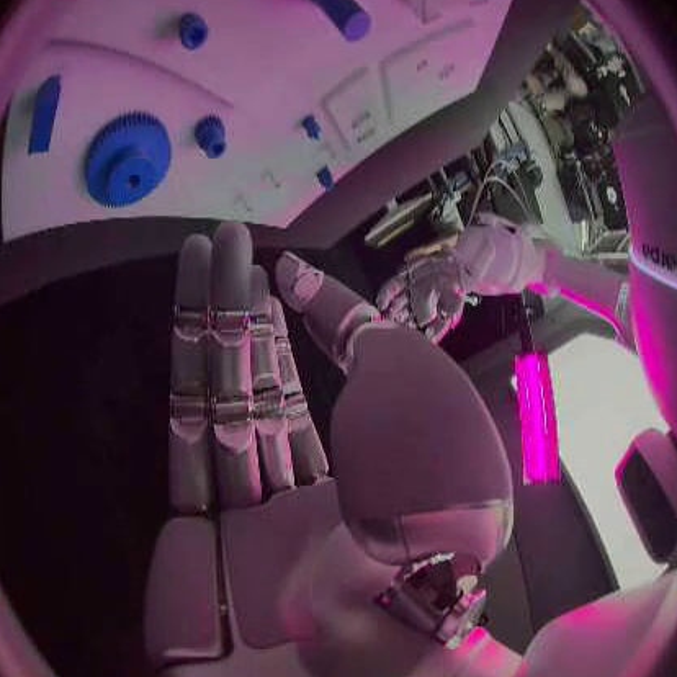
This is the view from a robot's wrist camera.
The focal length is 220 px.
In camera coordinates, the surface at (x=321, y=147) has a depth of 24 centimetres.
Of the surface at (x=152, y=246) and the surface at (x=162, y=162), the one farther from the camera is the surface at (x=152, y=246).
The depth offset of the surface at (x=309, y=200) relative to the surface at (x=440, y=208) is -109 centimetres.
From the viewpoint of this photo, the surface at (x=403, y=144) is 34 centimetres away.
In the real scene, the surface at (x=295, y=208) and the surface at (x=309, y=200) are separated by 3 centimetres, point to point.
